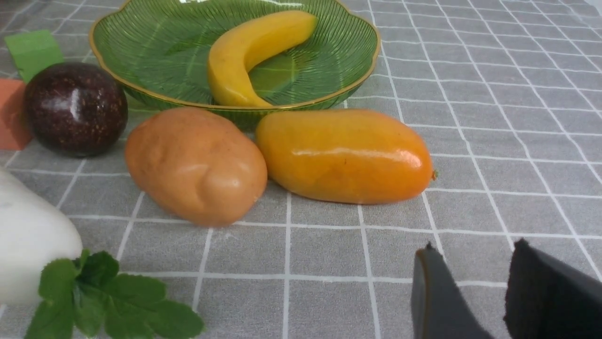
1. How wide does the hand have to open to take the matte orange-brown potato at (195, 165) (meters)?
0.085 m
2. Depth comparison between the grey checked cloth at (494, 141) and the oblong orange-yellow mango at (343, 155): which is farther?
the grey checked cloth
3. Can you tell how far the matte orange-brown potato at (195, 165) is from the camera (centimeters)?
23.4 cm
